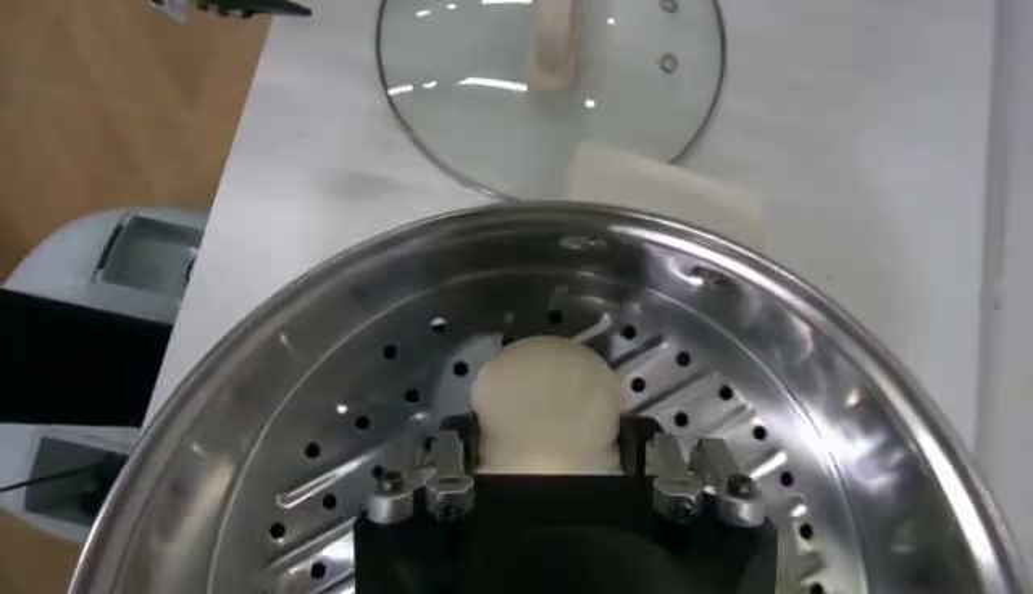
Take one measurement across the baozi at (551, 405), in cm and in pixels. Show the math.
Physical span ~ 6.4 cm
Edges: (472, 405), (622, 405)
Span in pixels = 622 - 472 = 150 px
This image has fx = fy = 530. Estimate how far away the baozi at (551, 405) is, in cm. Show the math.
Depth = focal length * physical span / span in pixels = 530 * 6.4 / 150 = 22.6 cm
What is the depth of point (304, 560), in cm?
22.2
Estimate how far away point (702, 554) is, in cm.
13.4
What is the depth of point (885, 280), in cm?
40.4
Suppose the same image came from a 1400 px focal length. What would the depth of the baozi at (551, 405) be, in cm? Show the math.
Depth = focal length * physical span / span in pixels = 1400 * 6.4 / 150 = 59.7 cm
